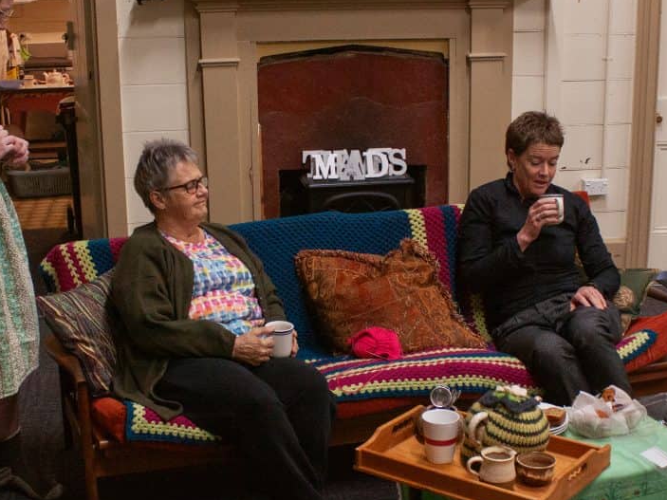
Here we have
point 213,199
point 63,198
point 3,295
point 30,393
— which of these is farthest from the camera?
point 63,198

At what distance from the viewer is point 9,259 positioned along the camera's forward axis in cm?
256

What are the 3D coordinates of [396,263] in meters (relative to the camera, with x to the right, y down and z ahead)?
(0.19, 0.04, 3.19)

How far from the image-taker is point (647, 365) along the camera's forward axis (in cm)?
303

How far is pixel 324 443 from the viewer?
2.57m

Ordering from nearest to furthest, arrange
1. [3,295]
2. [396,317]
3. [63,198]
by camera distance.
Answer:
1. [3,295]
2. [396,317]
3. [63,198]

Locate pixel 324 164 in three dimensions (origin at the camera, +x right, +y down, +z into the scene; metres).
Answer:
(-0.04, -0.37, 4.52)

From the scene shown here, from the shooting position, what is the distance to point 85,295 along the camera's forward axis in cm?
271

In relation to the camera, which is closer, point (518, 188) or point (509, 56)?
point (518, 188)

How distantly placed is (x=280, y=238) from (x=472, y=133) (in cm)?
169

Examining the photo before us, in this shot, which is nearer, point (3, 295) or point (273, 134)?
point (3, 295)

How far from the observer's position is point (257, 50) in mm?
4412

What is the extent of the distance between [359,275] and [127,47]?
1745mm

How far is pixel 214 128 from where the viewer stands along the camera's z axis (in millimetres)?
4386

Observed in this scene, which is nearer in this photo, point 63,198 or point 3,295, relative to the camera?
point 3,295

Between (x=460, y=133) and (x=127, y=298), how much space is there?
2408 millimetres

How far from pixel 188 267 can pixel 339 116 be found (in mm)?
2044

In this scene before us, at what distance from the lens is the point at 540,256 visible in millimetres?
3142

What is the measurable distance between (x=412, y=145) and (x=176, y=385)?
2.37 meters

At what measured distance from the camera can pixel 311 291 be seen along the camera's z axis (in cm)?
312

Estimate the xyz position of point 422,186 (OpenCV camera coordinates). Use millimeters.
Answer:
(405, -289, 4727)

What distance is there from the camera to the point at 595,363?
2.88m

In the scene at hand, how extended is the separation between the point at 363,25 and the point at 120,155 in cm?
118
